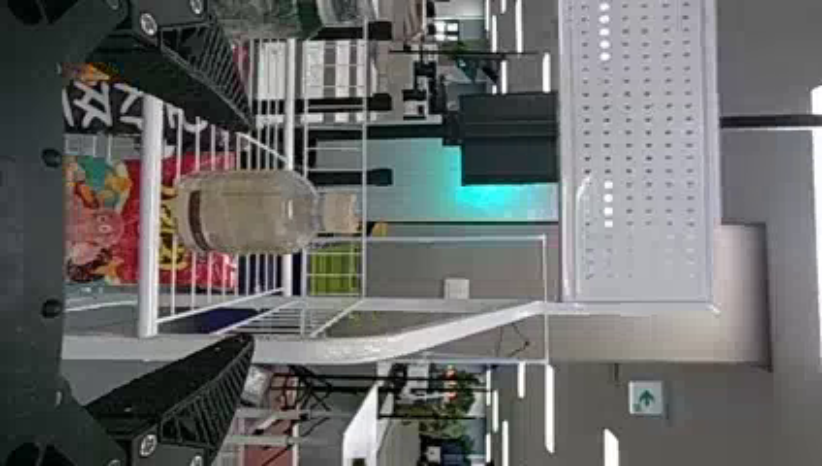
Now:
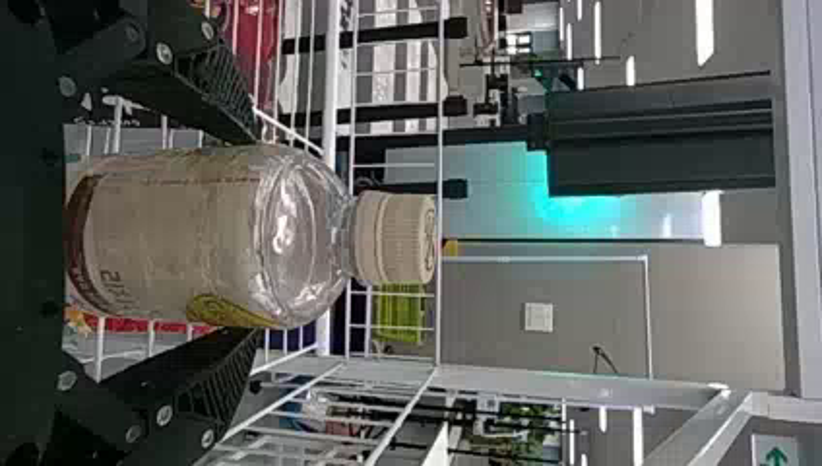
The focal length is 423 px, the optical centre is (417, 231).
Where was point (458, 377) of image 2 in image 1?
[378, 303]
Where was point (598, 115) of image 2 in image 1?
[500, 118]
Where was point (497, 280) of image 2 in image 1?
[420, 258]
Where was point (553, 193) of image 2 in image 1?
[465, 182]
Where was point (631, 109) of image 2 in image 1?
[528, 114]
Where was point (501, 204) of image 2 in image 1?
[424, 190]
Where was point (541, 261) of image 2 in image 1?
[459, 241]
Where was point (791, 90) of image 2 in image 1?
[564, 134]
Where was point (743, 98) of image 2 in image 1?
hidden
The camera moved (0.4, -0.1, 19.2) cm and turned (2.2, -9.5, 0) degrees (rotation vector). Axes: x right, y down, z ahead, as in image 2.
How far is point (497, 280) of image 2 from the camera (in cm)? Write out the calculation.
Match in image 1: (420, 258)
Lens distortion: small
Without the rotation = (420, 258) rotated by (-2.2, 9.5, 0) degrees = (491, 275)
Disparity in x = 491 − 497 = -6 px, too small to triangulate
Depth by eye ≈ 195.8 cm
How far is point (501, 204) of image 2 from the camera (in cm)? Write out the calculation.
Match in image 1: (424, 190)
Lens distortion: small
Without the rotation = (424, 190) rotated by (-2.2, 9.5, 0) degrees = (495, 206)
Disparity in x = 495 − 501 = -6 px, too small to triangulate
Depth by eye ≈ 200.2 cm
